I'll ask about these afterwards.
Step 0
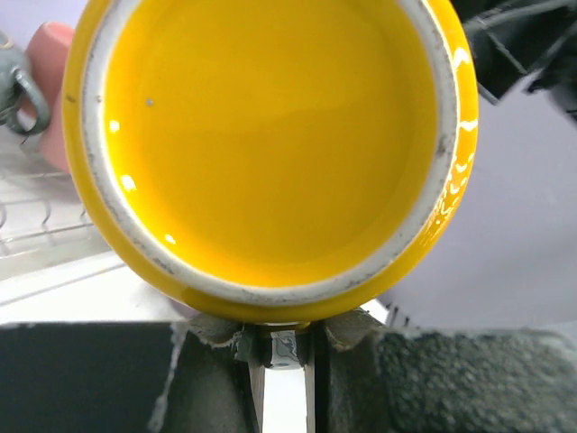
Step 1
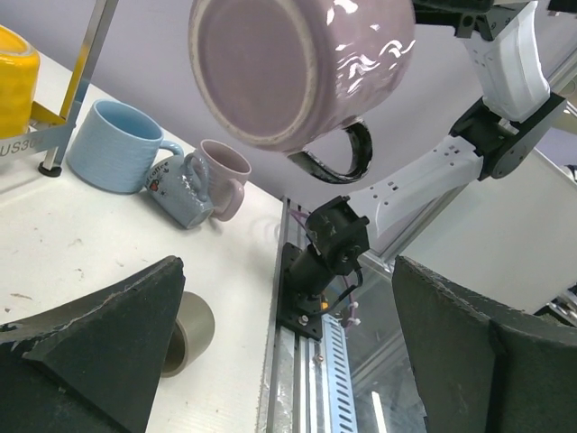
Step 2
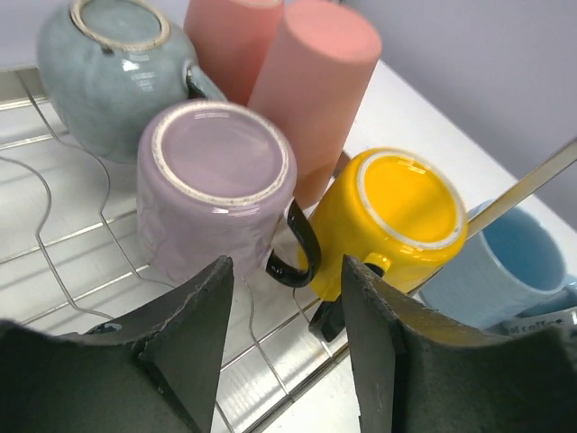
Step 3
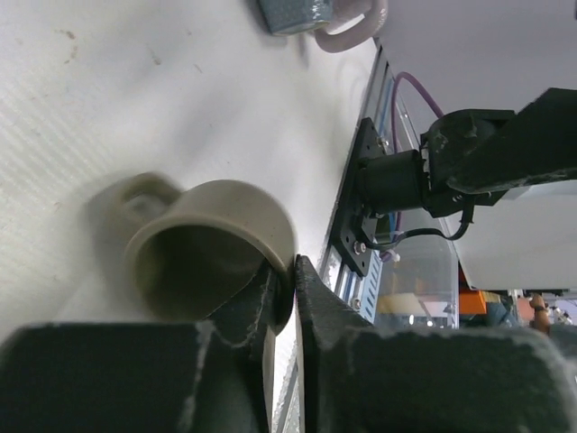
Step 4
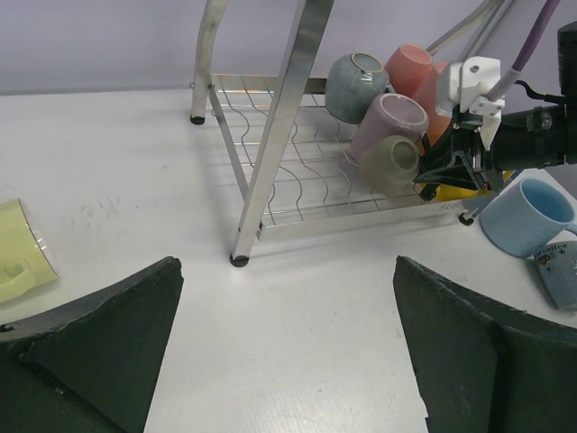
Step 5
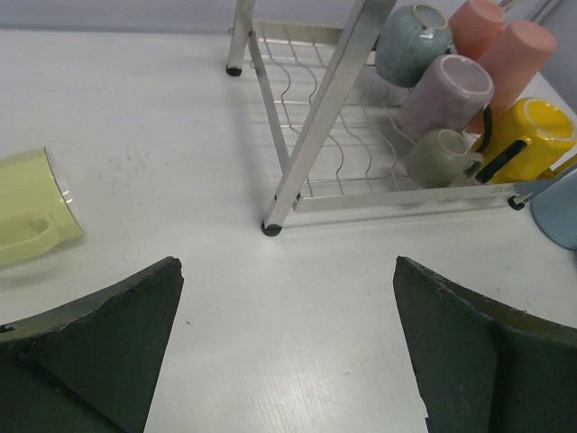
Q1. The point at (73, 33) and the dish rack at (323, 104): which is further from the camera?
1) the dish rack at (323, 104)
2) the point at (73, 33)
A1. 2

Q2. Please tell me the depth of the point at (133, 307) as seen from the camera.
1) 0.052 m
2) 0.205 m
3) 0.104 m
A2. 3

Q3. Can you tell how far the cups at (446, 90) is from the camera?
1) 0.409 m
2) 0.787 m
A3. 1

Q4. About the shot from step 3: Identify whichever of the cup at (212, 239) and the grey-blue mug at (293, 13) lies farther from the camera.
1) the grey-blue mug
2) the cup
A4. 1

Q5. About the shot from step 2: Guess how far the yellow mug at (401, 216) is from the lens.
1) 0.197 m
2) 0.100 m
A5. 1

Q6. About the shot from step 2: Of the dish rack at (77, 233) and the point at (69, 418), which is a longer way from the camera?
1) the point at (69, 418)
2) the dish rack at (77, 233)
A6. 2

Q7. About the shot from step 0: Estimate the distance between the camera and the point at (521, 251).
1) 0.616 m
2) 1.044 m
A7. 1

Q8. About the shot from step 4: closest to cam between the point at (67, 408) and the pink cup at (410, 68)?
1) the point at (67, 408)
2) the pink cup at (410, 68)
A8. 1

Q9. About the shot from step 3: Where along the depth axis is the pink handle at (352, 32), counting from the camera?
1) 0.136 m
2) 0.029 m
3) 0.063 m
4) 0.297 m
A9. 4

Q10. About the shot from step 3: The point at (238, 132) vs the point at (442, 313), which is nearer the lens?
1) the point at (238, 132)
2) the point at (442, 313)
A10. 1

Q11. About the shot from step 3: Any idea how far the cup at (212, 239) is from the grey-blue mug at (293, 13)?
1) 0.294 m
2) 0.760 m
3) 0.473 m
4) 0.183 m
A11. 4

